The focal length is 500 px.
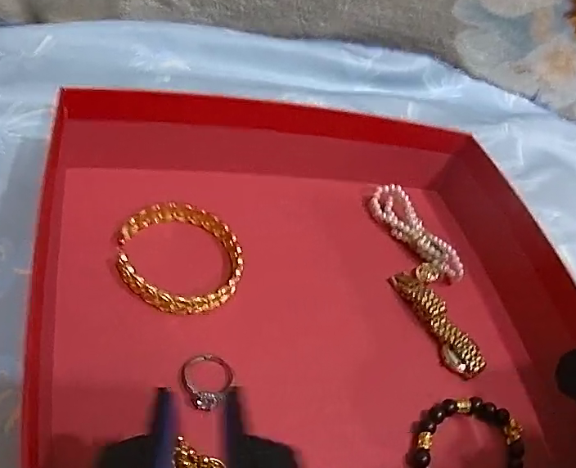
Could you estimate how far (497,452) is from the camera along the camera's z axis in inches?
7.87

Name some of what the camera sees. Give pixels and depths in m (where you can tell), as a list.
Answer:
- gold bangle (179, 270)
- pearl strand (415, 233)
- gold watch (441, 329): 0.234 m
- ring (208, 382)
- bead bracelet (468, 461)
- red tray (284, 112): 0.258 m

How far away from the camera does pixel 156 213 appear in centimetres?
23.3

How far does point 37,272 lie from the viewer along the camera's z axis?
5.58 inches

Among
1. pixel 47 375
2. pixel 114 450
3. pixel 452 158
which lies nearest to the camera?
pixel 114 450

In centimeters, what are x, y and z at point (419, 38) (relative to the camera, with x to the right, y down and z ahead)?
(11.4, -16.2, 38.8)

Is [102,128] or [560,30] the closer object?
[102,128]

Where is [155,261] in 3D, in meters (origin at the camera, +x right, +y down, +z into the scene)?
(-0.058, 0.012, 0.217)

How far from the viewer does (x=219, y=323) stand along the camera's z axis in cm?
20.5

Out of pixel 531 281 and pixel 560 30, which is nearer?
pixel 531 281

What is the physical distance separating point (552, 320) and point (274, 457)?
0.203 metres

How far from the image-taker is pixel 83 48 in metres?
0.308

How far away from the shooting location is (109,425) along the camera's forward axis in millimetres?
158

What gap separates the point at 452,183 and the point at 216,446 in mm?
228

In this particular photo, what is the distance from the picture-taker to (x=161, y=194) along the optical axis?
0.813 ft

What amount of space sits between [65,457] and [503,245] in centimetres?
24.8

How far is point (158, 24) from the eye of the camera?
33.3 centimetres

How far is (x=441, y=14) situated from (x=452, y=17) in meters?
0.011
